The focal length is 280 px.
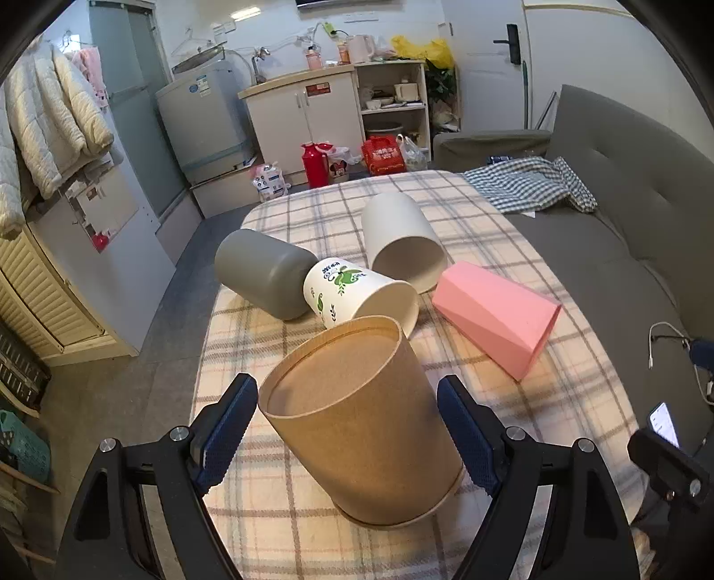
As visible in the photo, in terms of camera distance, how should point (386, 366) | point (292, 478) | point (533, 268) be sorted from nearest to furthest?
point (386, 366)
point (292, 478)
point (533, 268)

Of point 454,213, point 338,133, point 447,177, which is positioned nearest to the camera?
point 454,213

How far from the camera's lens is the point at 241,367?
23.7 cm

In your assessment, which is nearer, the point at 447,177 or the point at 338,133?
the point at 447,177

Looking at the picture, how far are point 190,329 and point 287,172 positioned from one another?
128.4 cm

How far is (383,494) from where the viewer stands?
0.098m

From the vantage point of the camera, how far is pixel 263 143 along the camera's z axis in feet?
5.106

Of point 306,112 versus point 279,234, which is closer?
point 279,234

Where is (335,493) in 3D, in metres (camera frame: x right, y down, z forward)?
(-0.005, 0.087, 0.106)

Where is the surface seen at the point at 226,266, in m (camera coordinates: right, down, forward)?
(-0.122, -0.039, 0.257)

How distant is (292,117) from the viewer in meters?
1.450

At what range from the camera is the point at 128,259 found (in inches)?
38.76

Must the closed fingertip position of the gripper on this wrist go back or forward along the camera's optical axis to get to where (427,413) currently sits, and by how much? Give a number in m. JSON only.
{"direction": "back", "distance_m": 0.026}

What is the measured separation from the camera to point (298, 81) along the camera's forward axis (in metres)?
1.274

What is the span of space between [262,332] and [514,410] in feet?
0.772

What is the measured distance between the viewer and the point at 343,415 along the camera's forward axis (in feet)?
0.287

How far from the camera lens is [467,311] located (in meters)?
0.189

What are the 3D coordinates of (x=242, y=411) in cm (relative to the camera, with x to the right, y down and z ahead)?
(-4.0, 4.1, 9.5)

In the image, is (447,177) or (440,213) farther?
(447,177)

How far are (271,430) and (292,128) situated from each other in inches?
72.70

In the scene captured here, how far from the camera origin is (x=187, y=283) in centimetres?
125.5

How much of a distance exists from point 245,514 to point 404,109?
2.086 m

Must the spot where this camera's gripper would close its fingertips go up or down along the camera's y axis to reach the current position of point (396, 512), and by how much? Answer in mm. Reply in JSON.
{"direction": "down", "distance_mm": 64}

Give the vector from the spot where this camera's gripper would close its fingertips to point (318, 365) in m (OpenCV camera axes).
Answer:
(-0.014, -0.005, 0.004)

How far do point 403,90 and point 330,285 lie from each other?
1997mm

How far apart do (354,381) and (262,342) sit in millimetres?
163

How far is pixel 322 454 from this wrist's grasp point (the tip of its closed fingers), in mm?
44
